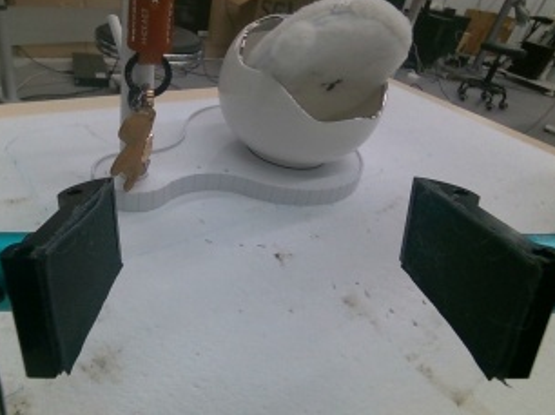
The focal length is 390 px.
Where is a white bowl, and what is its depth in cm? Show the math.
Location: (300, 142)
Edges: (225, 56), (359, 144)
Size in pixels = √((359 − 225)² + (144 − 56)²) = 160 px
Physical size ≈ 12.3 cm
Depth = focal length × physical size ÷ size in pixels = 390 × 12.3 ÷ 160 = 30.0 cm
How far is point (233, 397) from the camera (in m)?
0.17
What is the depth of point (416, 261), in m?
0.10
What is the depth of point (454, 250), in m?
0.08
